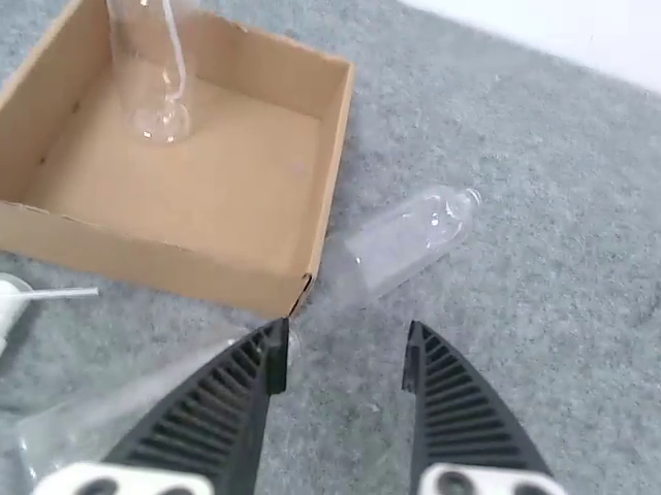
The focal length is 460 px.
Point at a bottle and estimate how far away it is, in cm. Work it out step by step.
Location: (370, 260)
Opposite edges: (385, 212), (415, 273)
Size in pixels = √((415 − 385)² + (273 − 212)²) = 68 px
Physical size ≈ 4.4 cm
Depth = focal length × physical size / size in pixels = 460 × 4.4 / 68 = 29.8 cm
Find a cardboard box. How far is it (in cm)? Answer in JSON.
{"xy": [217, 216], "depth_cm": 27.0}
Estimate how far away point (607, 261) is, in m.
0.334
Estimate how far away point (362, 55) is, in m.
0.378
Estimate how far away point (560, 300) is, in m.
0.304
